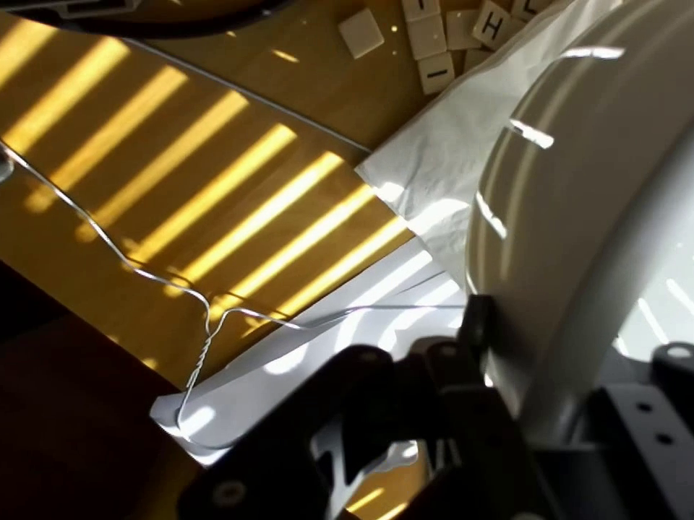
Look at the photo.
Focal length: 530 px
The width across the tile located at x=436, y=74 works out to 1.9 cm.
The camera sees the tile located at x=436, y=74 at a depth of 28.6 cm.
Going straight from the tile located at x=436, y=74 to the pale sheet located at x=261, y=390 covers 23.3 cm.
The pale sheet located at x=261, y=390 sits 36.2 cm from the camera.
